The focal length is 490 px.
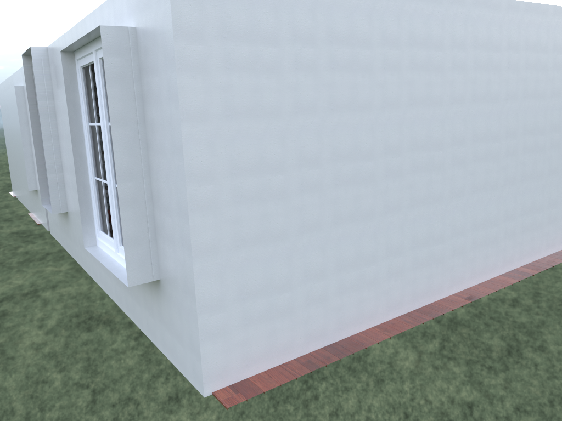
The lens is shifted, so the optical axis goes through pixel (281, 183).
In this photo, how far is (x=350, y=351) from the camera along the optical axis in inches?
157

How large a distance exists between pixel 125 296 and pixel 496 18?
15.6ft

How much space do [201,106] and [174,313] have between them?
165cm

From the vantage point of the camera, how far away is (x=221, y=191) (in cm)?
340

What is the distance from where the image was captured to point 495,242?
17.7ft

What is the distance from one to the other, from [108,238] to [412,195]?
2.95 meters

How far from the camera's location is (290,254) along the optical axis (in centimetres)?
380

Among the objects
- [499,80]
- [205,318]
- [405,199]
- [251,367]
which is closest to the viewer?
[205,318]

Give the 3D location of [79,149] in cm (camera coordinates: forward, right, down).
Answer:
(492, -204, -34)

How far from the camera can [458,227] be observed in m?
4.98

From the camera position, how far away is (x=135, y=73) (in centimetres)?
368

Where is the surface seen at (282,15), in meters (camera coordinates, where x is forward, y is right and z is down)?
(3.54, 0.01, -1.22)

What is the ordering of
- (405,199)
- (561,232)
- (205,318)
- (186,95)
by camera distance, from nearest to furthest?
1. (186,95)
2. (205,318)
3. (405,199)
4. (561,232)

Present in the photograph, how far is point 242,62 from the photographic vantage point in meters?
3.39

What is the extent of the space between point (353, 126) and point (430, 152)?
40.1 inches

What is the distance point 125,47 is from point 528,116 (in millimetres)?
4404

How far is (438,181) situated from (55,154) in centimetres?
518

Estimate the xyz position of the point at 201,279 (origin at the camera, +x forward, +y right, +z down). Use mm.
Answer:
(3385, -552, 669)

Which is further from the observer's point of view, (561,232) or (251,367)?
(561,232)

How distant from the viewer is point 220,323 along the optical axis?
350 centimetres

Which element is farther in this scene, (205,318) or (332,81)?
(332,81)

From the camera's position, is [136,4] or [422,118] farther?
[422,118]

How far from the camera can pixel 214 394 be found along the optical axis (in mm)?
3491
